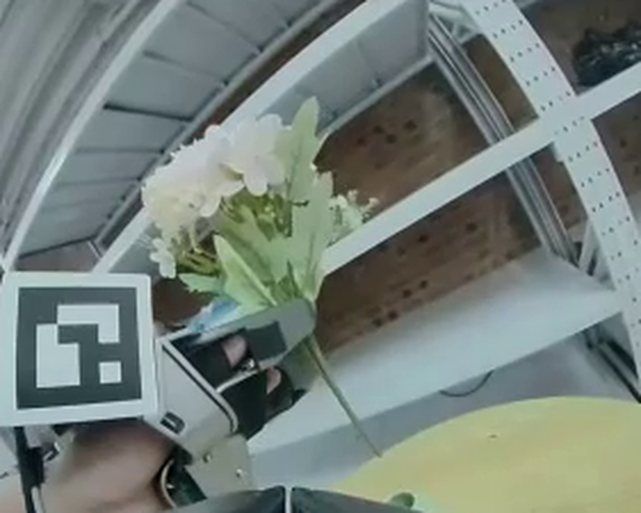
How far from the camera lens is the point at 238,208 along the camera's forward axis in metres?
0.220

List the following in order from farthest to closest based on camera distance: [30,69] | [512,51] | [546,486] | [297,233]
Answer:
[30,69] → [512,51] → [546,486] → [297,233]

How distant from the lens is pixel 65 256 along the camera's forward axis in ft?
6.730

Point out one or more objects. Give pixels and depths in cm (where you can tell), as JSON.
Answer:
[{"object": "flowers", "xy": [238, 217], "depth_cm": 22.2}, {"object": "vase", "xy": [402, 500]}]

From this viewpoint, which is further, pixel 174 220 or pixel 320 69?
pixel 320 69

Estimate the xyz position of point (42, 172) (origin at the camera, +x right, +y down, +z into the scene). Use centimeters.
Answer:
(-179.6, -63.5, 189.5)

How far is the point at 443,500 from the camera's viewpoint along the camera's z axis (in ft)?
1.148

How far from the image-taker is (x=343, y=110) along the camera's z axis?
1.333m

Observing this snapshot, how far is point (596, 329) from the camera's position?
48.43 inches

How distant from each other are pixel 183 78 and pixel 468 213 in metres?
1.218

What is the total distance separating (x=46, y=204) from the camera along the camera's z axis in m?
1.189

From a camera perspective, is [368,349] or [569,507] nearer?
[569,507]

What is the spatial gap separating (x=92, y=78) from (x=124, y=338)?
7.038 ft

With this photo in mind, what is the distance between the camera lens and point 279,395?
1.197 m

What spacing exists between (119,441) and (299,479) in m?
1.557

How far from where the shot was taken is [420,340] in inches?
45.92

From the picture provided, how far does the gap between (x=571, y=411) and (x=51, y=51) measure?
2.648 meters

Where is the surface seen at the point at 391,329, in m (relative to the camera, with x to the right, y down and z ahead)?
(0.307, 0.307, 1.448)
